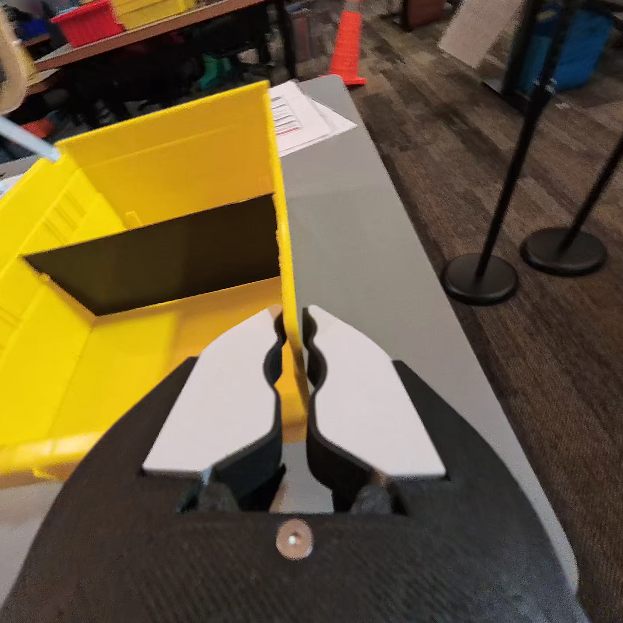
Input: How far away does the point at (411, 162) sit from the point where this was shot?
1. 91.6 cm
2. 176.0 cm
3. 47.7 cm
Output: 2. 176.0 cm
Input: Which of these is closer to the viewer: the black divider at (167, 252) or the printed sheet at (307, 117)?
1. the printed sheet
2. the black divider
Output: 2. the black divider
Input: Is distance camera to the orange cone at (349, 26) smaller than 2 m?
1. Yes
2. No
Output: 2. No
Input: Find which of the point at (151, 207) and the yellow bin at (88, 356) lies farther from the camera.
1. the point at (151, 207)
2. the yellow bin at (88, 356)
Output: 1. the point at (151, 207)
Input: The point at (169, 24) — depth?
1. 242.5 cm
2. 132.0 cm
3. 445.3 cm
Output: 2. 132.0 cm
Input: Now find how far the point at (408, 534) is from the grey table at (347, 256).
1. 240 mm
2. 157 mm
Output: 1. 240 mm
